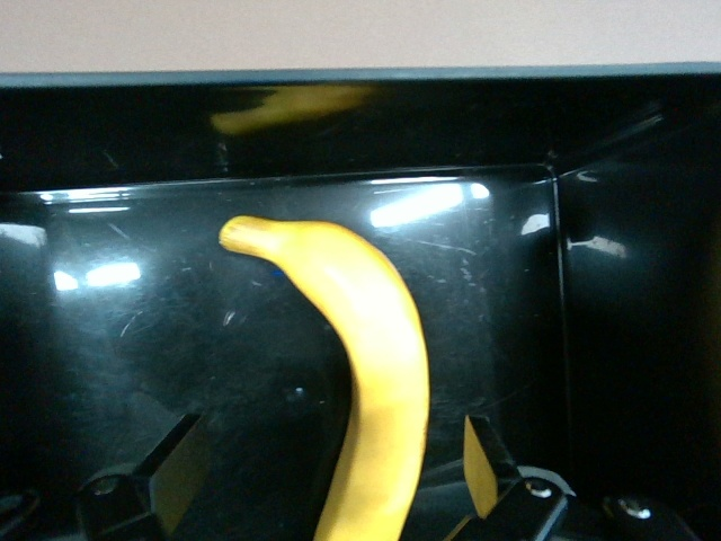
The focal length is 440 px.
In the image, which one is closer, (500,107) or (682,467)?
(500,107)

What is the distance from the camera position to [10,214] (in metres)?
0.194

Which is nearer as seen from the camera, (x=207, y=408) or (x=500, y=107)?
(x=500, y=107)

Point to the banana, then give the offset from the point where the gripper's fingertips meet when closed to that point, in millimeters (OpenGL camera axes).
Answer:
[372,339], offset (14, 35, -20)

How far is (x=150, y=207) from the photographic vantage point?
0.203m

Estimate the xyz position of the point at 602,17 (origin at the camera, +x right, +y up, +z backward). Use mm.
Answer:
(133, 144, -242)

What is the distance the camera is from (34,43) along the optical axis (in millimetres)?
196

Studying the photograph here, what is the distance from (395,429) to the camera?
0.185 m

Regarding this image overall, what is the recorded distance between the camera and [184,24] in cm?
20.6

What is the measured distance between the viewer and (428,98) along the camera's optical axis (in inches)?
5.36

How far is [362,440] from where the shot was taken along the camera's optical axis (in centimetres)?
18.6

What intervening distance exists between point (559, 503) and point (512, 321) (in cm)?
14.2

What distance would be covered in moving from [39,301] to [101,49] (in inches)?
4.72

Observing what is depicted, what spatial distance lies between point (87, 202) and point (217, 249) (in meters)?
0.062

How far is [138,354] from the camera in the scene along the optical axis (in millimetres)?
205

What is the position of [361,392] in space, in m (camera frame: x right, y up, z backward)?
(-0.001, -0.050, -0.186)

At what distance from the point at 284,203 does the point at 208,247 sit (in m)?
0.042

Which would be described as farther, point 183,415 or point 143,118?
point 183,415
